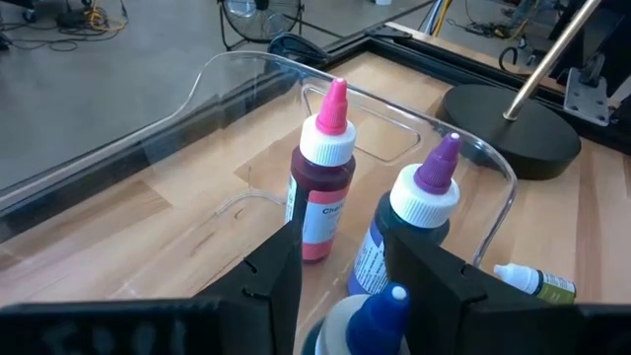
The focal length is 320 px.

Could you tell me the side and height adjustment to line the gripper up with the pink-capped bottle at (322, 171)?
Left by 0.8 cm / up by 0.6 cm
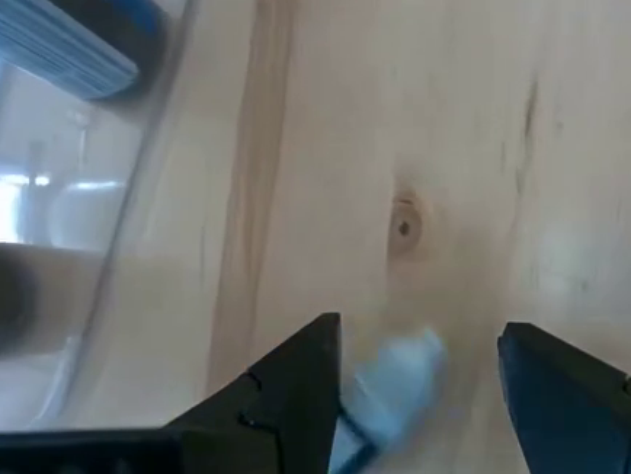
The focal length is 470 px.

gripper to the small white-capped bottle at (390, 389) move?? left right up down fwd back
Left by 0.8 cm / down by 1.6 cm / forward by 0.2 cm
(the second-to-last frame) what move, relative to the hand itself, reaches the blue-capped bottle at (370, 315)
Right by 0.3 cm / down by 0.5 cm / back by 3.2 cm
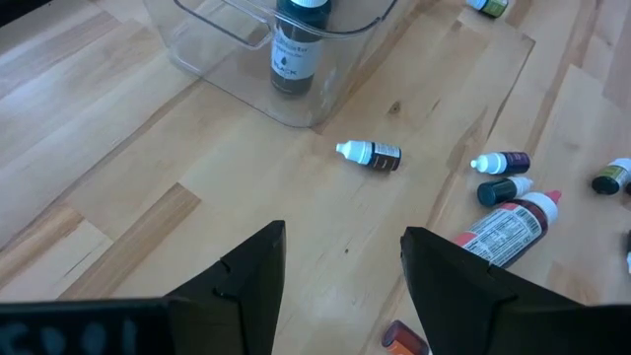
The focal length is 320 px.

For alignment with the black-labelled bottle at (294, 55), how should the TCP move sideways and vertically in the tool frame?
Left by 2.6 cm / up by 6.2 cm
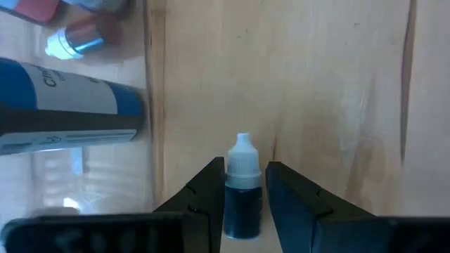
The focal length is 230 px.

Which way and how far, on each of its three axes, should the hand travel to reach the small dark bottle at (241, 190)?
Left by 0.4 cm / down by 0.4 cm / back by 1.2 cm
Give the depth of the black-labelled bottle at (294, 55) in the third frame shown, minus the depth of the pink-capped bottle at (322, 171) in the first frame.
4.4 cm
